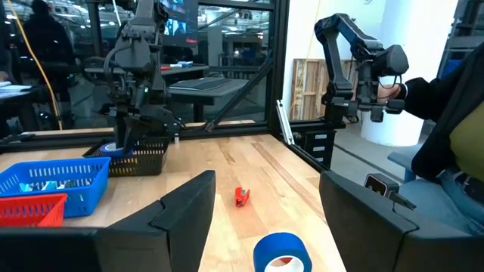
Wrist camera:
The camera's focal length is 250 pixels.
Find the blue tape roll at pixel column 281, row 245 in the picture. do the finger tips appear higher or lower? higher
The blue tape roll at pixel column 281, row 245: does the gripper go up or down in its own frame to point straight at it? down
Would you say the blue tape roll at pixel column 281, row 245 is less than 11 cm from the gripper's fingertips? nope
